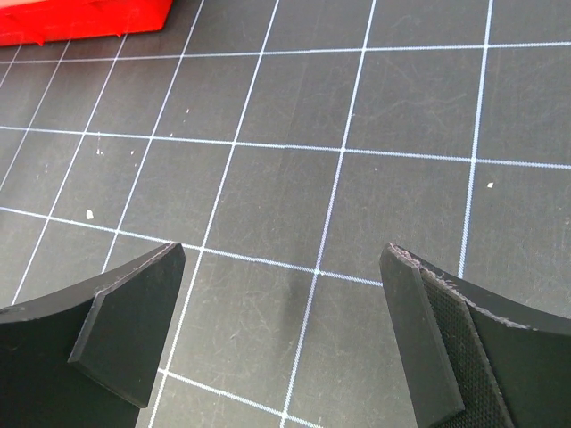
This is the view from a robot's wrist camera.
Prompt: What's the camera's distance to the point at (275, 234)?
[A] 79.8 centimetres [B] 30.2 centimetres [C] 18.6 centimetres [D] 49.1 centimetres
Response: B

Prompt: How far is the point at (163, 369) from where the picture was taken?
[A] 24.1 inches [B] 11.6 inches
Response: B

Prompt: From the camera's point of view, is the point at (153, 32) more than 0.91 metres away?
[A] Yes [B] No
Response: B

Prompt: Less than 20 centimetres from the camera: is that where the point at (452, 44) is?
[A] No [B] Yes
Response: A

